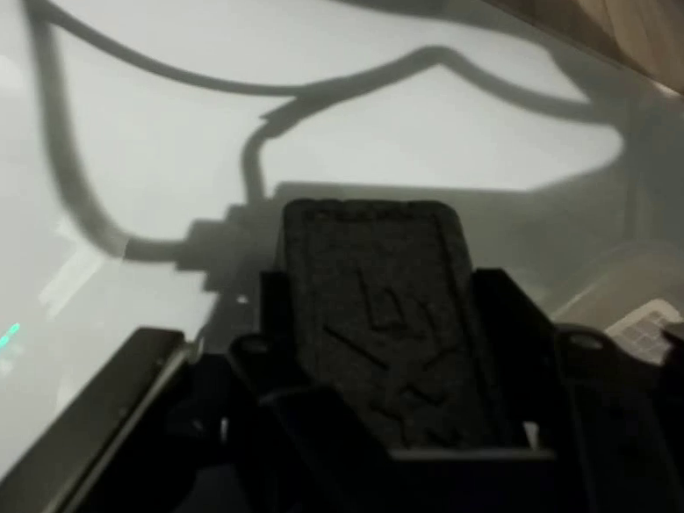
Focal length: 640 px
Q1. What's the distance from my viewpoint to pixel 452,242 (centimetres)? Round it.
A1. 18 centimetres.

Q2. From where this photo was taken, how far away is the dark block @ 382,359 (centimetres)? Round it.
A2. 16 centimetres.

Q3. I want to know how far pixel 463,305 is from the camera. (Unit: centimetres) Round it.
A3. 17 centimetres.

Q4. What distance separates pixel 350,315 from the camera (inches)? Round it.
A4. 6 inches.

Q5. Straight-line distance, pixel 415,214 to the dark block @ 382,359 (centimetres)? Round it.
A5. 5 centimetres.

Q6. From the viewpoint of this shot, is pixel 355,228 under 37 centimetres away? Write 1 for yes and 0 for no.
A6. 1

